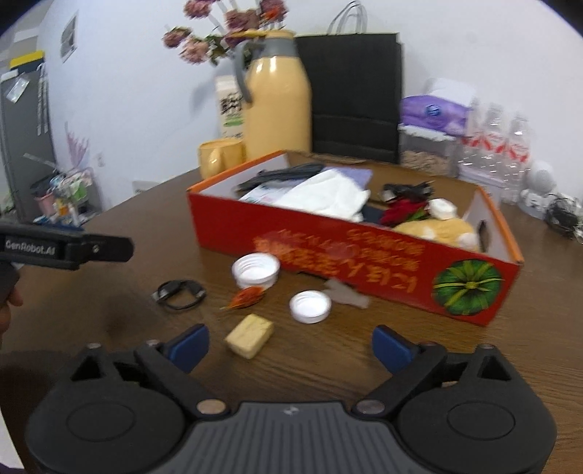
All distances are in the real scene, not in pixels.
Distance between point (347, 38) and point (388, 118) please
Approximately 20.4 cm
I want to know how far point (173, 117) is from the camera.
Approximately 86.5 cm
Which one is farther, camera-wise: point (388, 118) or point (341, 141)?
Point (341, 141)
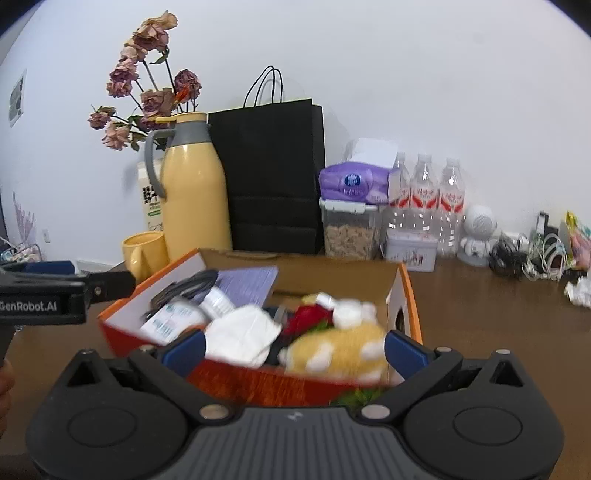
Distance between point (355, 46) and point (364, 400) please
Approximately 67.2 cm
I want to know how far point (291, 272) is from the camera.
Approximately 41.7 cm
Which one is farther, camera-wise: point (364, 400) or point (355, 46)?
Point (355, 46)
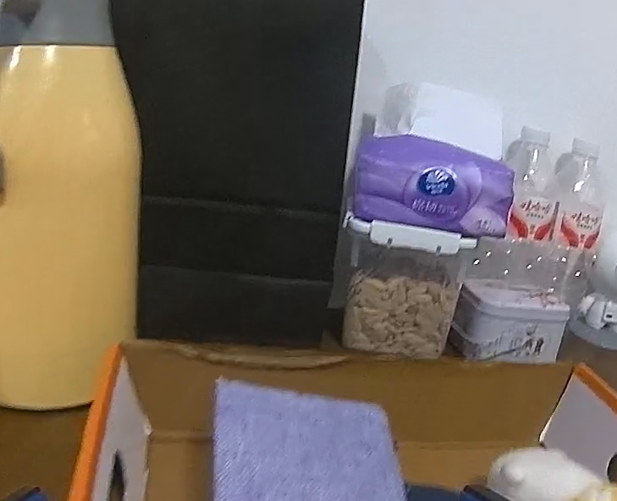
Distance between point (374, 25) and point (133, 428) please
Approximately 46.3 cm
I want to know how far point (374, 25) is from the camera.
Approximately 62.0 cm
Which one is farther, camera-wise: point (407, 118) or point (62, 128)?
Point (407, 118)
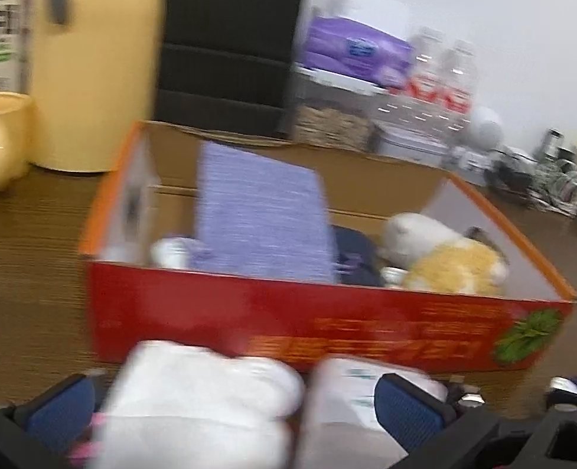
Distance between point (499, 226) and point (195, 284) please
Approximately 29.8 cm
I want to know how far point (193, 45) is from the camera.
Approximately 51.2 cm
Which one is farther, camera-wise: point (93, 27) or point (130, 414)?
Point (93, 27)
